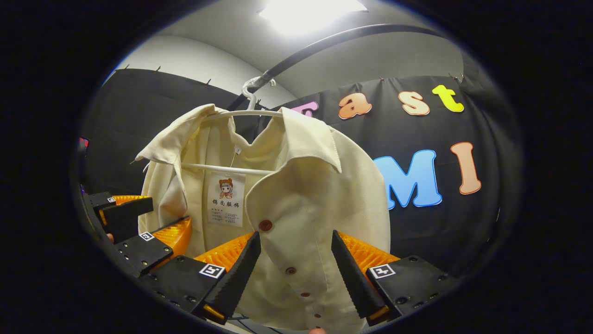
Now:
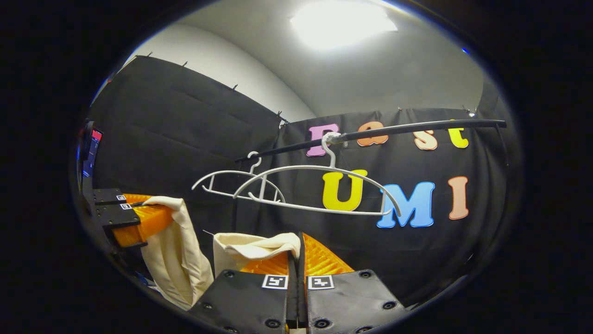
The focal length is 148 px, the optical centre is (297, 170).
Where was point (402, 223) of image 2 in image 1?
[403, 203]
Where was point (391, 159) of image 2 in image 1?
[379, 129]
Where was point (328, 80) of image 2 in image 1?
[309, 66]
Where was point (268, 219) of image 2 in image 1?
hidden
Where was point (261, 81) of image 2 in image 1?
[241, 76]
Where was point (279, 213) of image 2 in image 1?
hidden
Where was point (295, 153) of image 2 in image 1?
hidden
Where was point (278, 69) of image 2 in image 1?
[257, 62]
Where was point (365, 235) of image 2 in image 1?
hidden
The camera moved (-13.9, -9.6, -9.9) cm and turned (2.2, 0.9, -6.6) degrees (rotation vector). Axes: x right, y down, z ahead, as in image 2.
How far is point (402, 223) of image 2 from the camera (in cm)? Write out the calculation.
Same point in image 1: (403, 203)
Lens distortion: too large to triangulate
Depth by eye ~ 63.7 cm
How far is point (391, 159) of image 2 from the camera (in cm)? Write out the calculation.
Same point in image 1: (379, 129)
Lens distortion: too large to triangulate
Depth by eye ~ 82.1 cm
